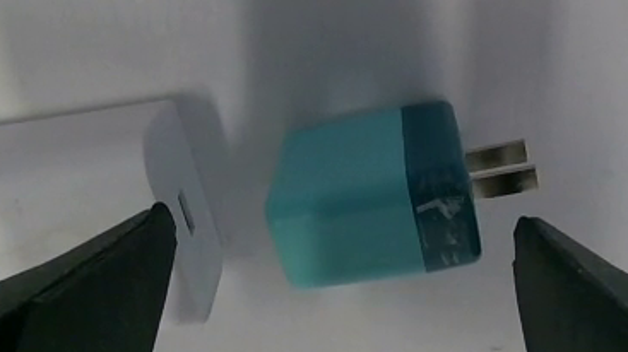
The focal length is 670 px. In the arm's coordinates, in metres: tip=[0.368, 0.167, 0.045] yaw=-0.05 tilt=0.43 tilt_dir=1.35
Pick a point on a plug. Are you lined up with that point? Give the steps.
Plug: pixel (372, 192)
Spot straight below the gripper: (342, 227)
Gap right in the picture ≈ 0.006 m
Gap up in the picture ≈ 0.010 m
Picture right, in the arm's axes = (cos(yaw), sin(yaw)) = (cos(-0.05), sin(-0.05)) = (0.999, -0.050)
Picture up, in the arm's axes = (-sin(yaw), cos(yaw)) = (0.050, 0.999)
Move = gap right · picture right + gap up · picture up = 0.006 · (0.999, -0.050) + 0.010 · (0.050, 0.999) = (0.006, 0.010) m
Target = tip + move = (0.368, 0.167) + (0.006, 0.010) = (0.374, 0.177) m
Length of the move = √(0.006² + 0.010²) = 0.012 m
Lined up (within 0.02 m)? 0.012 < 0.02, so yes
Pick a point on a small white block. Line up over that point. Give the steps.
Small white block: pixel (64, 204)
Spot straight below the gripper: (342, 227)
Gap right in the picture ≈ -0.062 m
Gap up in the picture ≈ 0.004 m
Picture right, in the arm's axes = (cos(yaw), sin(yaw)) = (cos(-0.05), sin(-0.05)) = (0.999, -0.050)
Picture up, in the arm's axes = (-sin(yaw), cos(yaw)) = (0.050, 0.999)
Move = gap right · picture right + gap up · picture up = -0.062 · (0.999, -0.050) + 0.004 · (0.050, 0.999) = (-0.062, 0.007) m
Target = tip + move = (0.368, 0.167) + (-0.062, 0.007) = (0.306, 0.174) m
Length of the move = √((-0.062)² + 0.007²) = 0.062 m
Lined up before the move (within 0.02 m)? 0.062 ≥ 0.02, so no
